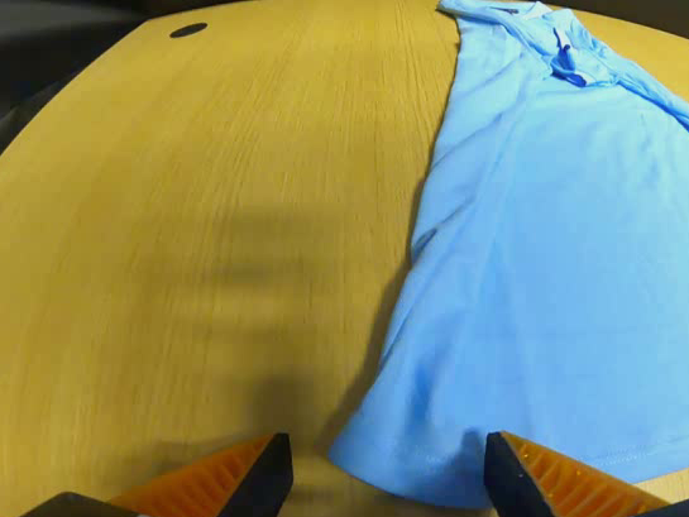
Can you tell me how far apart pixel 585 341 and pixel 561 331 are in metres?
0.01

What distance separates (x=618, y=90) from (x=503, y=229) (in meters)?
0.24

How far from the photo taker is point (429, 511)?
12.4cm

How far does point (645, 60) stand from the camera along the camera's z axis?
34.4 centimetres

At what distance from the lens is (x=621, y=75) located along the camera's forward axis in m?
0.28

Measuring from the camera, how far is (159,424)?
15.2 centimetres

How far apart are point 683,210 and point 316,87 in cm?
29.1

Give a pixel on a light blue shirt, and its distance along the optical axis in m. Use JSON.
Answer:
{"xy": [598, 266], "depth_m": 0.176}

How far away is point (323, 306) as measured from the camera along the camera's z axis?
0.18 metres

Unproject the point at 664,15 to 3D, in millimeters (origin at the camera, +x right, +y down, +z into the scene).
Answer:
(506, -467, 387)

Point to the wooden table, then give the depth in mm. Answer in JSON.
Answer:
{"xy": [154, 214], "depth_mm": 228}

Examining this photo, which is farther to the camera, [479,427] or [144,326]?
[144,326]

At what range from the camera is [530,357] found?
155 millimetres

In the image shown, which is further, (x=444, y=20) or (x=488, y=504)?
(x=444, y=20)

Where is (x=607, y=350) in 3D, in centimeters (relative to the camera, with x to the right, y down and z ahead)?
(11.8, 4.8, 15.1)

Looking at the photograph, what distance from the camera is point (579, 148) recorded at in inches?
8.95

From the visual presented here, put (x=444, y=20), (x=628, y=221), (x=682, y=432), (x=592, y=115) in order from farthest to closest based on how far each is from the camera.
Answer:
(x=444, y=20)
(x=592, y=115)
(x=628, y=221)
(x=682, y=432)

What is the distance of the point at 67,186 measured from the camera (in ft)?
0.84

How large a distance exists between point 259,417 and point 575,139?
26.7cm
